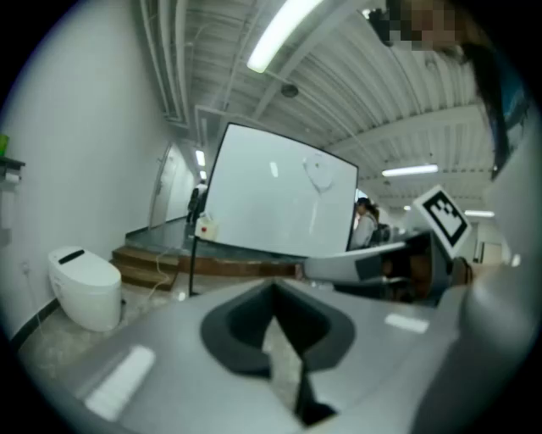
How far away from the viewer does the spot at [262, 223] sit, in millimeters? 875 millimeters
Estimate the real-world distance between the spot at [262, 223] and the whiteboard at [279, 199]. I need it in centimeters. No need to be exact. 21 centimeters
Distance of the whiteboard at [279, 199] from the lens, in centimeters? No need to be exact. 90 centimeters
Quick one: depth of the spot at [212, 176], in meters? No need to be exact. 0.81 meters
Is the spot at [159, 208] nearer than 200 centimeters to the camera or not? Nope
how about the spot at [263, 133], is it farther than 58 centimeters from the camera Yep
